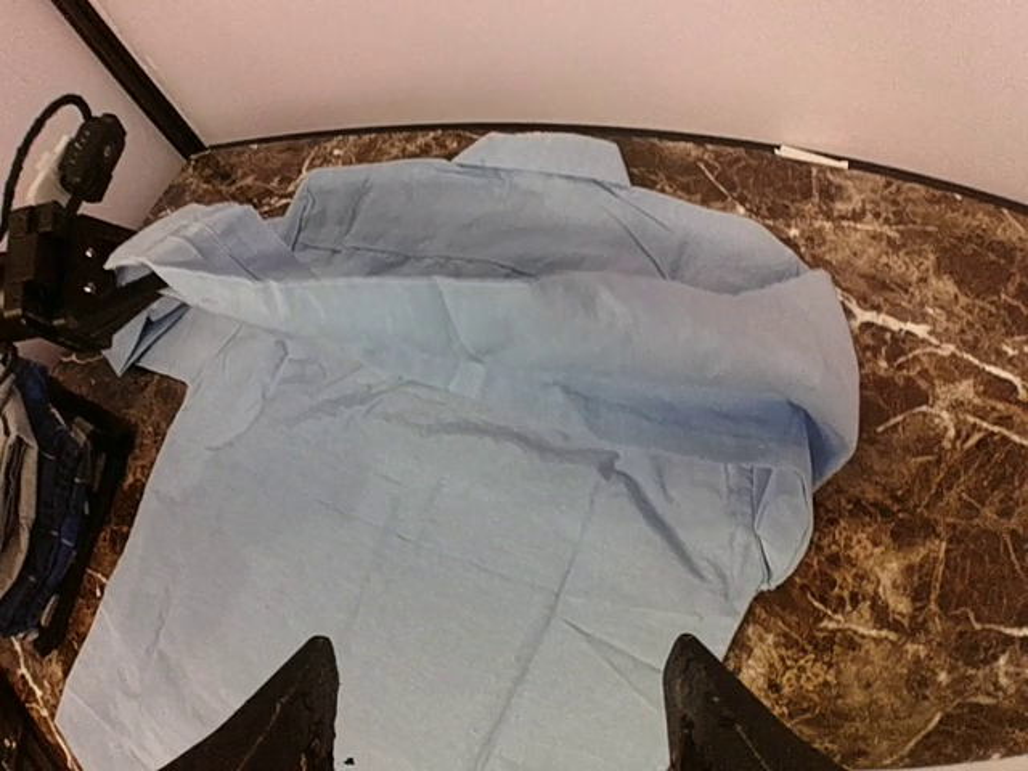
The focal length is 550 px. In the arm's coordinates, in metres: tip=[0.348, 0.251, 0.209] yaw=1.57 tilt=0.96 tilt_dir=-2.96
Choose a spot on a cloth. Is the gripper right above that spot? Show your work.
Cloth: pixel (519, 410)
Going straight down, the gripper lands at: (596, 657)
Offset right in the image: about -0.040 m
Offset up in the image: about 0.147 m
Image right, in the arm's axes = (cos(yaw), sin(yaw)) = (cos(1.57), sin(1.57)) = (0.001, 1.000)
Image up, in the arm's axes = (-sin(yaw), cos(yaw)) = (-1.000, 0.001)
Move = offset right * image right + offset up * image up = -0.040 * (0.001, 1.000) + 0.147 * (-1.000, 0.001) = (-0.147, -0.040) m
Goal = tip + move = (0.348, 0.251) + (-0.147, -0.040) = (0.201, 0.211) m
Length of the move = sqrt((-0.147)^2 + (-0.040)^2) = 0.152 m
Lined up (within 0.02 m)? 0.152 >= 0.02, so no
